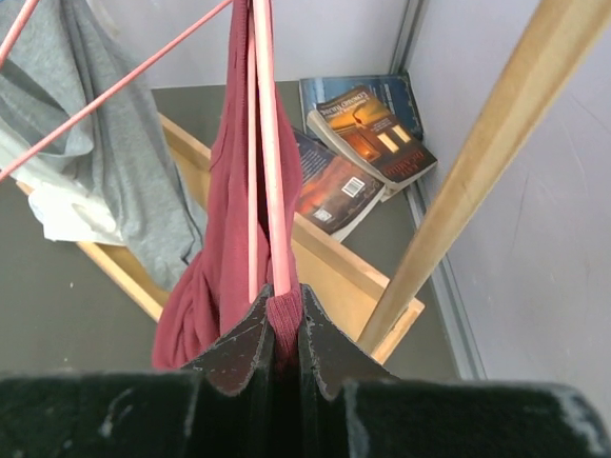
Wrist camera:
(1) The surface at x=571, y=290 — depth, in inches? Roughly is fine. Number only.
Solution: 16
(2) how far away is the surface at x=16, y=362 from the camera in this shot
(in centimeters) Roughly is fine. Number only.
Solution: 52
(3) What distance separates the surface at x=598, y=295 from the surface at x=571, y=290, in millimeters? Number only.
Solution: 32
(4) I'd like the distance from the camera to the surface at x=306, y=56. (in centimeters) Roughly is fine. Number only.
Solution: 77
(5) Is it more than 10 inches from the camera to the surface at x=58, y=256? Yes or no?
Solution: Yes.
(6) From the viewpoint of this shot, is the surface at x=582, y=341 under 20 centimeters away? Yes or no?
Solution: No.
